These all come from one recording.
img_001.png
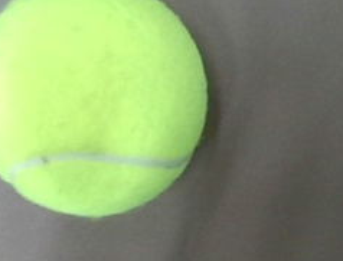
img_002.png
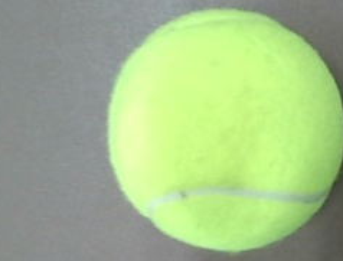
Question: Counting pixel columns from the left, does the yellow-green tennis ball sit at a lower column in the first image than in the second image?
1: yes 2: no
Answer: 1

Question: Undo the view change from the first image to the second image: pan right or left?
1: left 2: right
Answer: 2

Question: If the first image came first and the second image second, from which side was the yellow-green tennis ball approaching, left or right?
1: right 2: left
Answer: 2

